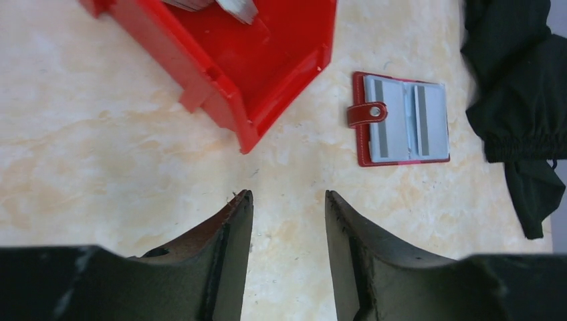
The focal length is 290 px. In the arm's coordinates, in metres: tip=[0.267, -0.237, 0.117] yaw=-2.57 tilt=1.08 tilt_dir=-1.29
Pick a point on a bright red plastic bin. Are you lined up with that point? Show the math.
Bright red plastic bin: at (243, 67)
Spot straight below the gripper: (228, 198)
Offset right in the image ≈ 0.008 m
Offset up in the image ≈ 0.114 m
Image right, in the arm's axes = (cos(yaw), sin(yaw)) = (cos(-2.57), sin(-2.57)) = (-0.841, -0.541)
Image up, in the arm's axes = (-sin(yaw), cos(yaw)) = (0.541, -0.841)
Move = offset right × image right + offset up × image up = 0.008 × (-0.841, -0.541) + 0.114 × (0.541, -0.841) = (0.055, -0.100) m
Goal = tip + move = (0.267, -0.237) + (0.055, -0.100) = (0.322, -0.337) m
Distance to move = √(0.055² + (-0.100)²) = 0.114 m
Lined up (within 0.02 m)? 0.114 ≥ 0.02, so no
